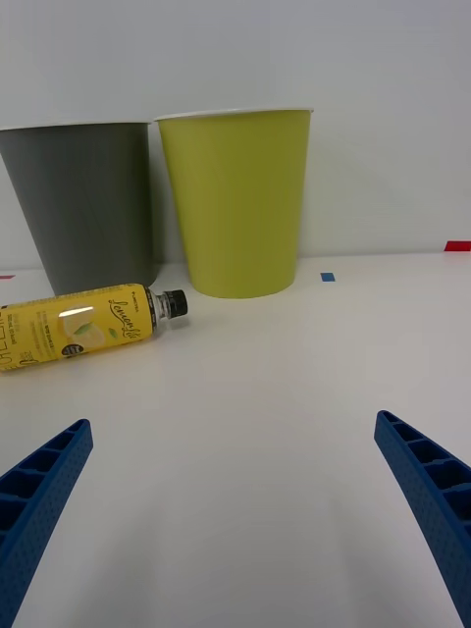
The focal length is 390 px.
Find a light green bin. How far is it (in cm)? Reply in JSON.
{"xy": [238, 196], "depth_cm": 45.7}
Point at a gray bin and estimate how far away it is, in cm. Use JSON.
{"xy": [84, 202], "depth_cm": 47.8}
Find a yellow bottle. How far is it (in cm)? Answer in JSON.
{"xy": [84, 326], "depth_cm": 38.3}
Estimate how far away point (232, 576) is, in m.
0.197
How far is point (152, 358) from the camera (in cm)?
39.7
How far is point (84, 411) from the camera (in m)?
0.325
